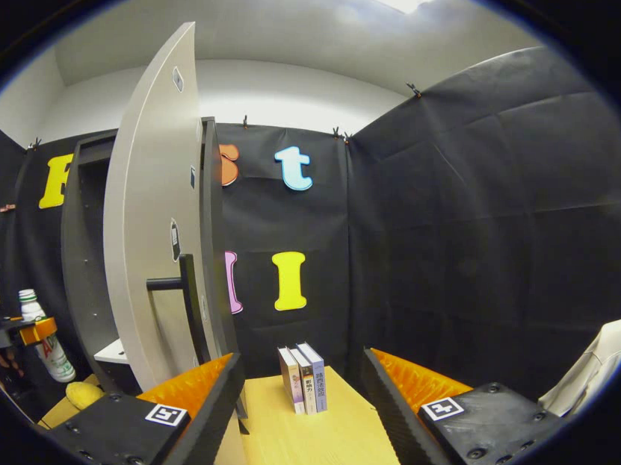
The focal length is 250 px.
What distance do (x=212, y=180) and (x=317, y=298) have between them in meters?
0.840

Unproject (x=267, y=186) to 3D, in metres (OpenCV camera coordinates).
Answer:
(-0.200, -0.248, 1.091)

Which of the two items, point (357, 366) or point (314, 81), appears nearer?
point (357, 366)

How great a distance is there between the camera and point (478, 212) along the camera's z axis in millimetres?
581

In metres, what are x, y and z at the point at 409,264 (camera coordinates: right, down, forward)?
(0.380, 0.133, 0.849)

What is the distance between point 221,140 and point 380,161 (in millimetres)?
756

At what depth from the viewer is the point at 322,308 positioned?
111.4cm

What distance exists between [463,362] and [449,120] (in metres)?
0.904

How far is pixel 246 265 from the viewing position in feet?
3.308

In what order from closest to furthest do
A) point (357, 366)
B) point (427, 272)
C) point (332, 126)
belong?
point (427, 272) < point (357, 366) < point (332, 126)

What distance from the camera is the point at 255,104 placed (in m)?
1.175

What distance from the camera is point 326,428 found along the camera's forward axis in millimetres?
461

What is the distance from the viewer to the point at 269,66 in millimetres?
1280

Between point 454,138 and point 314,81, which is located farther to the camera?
point 314,81

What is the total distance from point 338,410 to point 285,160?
1213mm

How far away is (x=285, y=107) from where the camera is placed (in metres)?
1.264

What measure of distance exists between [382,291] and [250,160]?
3.001 ft

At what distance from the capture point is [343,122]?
1.418 meters

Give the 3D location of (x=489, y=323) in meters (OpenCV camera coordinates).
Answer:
(0.529, 0.285, 0.506)

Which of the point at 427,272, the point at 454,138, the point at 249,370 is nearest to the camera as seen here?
the point at 454,138

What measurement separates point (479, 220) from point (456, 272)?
0.197m

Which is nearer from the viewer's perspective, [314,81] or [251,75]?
[251,75]

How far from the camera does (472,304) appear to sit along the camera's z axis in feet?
1.893
